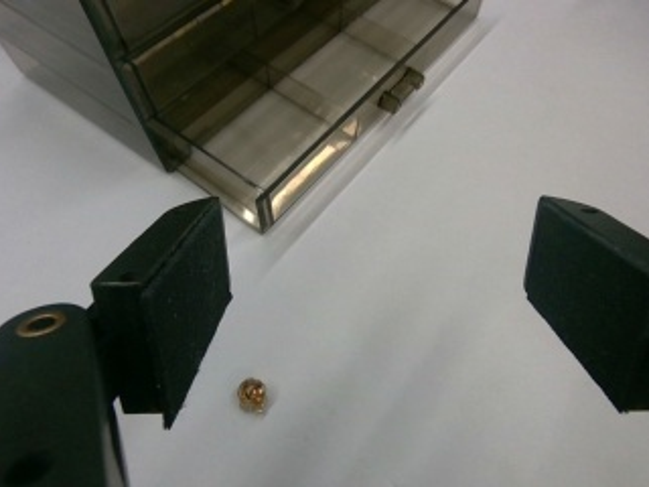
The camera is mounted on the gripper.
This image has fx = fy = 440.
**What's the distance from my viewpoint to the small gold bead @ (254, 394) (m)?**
Roughly 0.180 m.

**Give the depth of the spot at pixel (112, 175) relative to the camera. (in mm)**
I'd estimate 248 mm.

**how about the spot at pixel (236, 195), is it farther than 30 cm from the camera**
no

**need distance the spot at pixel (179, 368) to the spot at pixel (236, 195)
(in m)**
Somewhere around 0.151 m.

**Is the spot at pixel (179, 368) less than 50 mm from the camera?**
no

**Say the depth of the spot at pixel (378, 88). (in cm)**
I'd estimate 23.5 cm.

